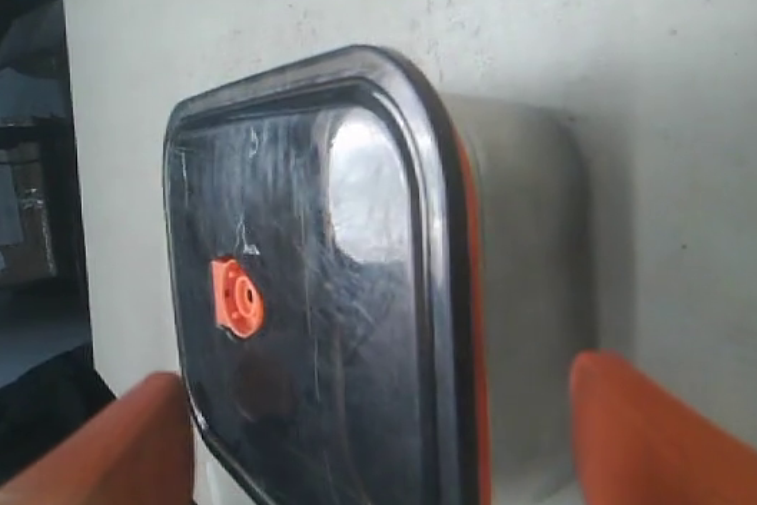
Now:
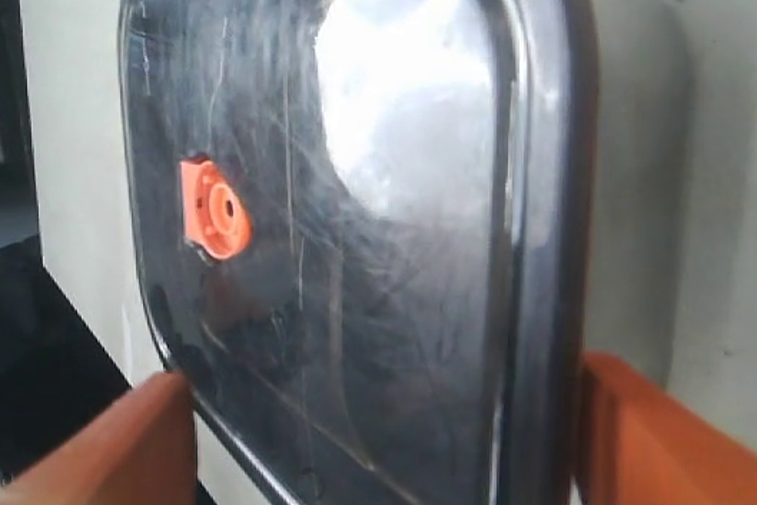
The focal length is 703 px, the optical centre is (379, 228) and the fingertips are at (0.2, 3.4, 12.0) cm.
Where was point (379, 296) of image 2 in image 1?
[351, 350]
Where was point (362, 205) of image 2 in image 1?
[337, 283]
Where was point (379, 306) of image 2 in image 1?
[352, 357]
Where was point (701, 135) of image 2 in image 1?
[597, 222]
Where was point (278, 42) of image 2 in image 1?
[277, 170]
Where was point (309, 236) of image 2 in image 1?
[304, 311]
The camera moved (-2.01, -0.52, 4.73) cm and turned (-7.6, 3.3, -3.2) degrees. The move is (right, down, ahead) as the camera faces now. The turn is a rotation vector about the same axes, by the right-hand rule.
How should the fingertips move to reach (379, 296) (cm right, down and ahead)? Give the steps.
Match in image 1: (351, 350)
Lens distortion: small
With the camera's turn undone = (351, 350) rotated by (7.6, -3.3, 3.2) degrees = (307, 253)
Shift in x = 307 - 379 = -72 px
Pixels from centre = 307 - 379 = -72 px
Depth = (focal length * move right - pixels from centre * move ahead) / shift = (703 * (-2.01) - (-72) * 4.73) / (-72) = (-1413.03 - (-340.56)) / (-72) = -1072.47 / (-72) = 14.9 cm
Right of the camera = (x - centre x) * depth / focal length = (379 - 379) * 14.9 / 703 = 0.0 cm
Down from the camera = (y - centre y) * depth / focal length = (296 - 228) * 14.9 / 703 = 1.4 cm
From the fingertips = (right, down, depth) - fingertips = (0.0, 1.4, 14.9) - (0.2, 3.4, 12.0) = (-0.2, -2.0, 2.9) cm
Between the fingers? no
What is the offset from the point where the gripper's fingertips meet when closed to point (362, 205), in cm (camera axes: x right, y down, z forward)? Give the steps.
Match in image 1: (337, 283)
Lens distortion: small
With the camera's turn undone = (337, 283) rotated by (7.6, -3.3, 3.2) degrees = (296, 186)
Shift in x = 296 - 362 = -66 px
Pixels from centre = 296 - 379 = -83 px
Depth = (focal length * move right - pixels from centre * move ahead) / shift = (703 * (-2.01) - (-83) * 4.73) / (-66) = (-1413.03 - (-392.59)) / (-66) = -1020.44 / (-66) = 15.5 cm
Right of the camera = (x - centre x) * depth / focal length = (362 - 379) * 15.5 / 703 = -0.4 cm
Down from the camera = (y - centre y) * depth / focal length = (205 - 228) * 15.5 / 703 = -0.5 cm
From the fingertips = (right, down, depth) - fingertips = (-0.4, -0.5, 15.5) - (0.2, 3.4, 12.0) = (-0.6, -3.9, 3.5) cm
Between the fingers? no
